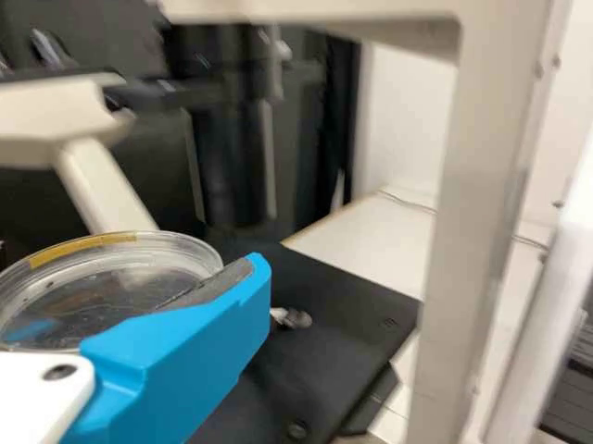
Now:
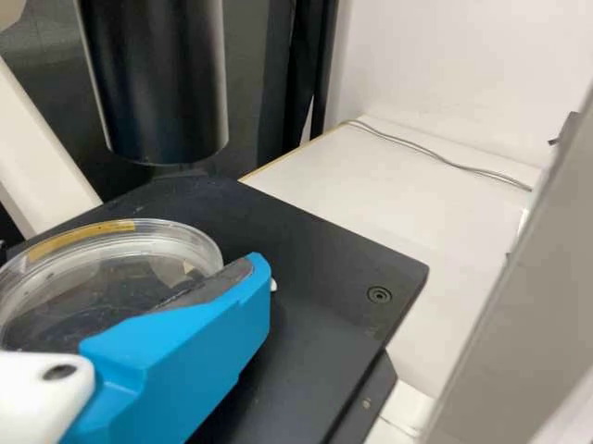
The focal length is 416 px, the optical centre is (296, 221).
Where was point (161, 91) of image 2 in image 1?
[236, 187]
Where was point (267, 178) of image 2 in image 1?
[302, 242]
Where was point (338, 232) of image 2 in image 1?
[356, 280]
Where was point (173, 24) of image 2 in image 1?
[244, 151]
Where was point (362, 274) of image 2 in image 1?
[374, 309]
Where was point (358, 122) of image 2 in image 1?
[383, 192]
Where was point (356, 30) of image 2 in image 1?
[376, 115]
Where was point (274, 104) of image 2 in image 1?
[307, 179]
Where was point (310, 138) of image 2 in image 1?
[341, 207]
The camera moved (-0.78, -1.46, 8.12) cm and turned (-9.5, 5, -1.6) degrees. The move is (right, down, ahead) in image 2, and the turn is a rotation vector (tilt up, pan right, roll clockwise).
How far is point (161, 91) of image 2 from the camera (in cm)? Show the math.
In image 1: (236, 187)
Lens distortion: small
Without the rotation = (236, 187) rotated by (9.5, -5, 1.6) degrees = (198, 112)
Parallax in x = 198 - 161 = 37 px
Pixels from centre = 198 - 296 = -98 px
Depth = (focal length * move right - pixels from centre * move ahead) / parallax = (416 * (-0.78) - (-98) * 8.12) / 37 = (-324.48 - (-795.76)) / 37 = 471.28 / 37 = 12.7 cm
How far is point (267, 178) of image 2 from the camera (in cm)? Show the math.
In image 1: (302, 242)
Lens distortion: small
Without the rotation = (302, 242) rotated by (9.5, -5, 1.6) degrees = (266, 172)
Parallax in y = 172 - 178 = -6 px, too small to triangulate
Depth by eye ~ 67.5 cm
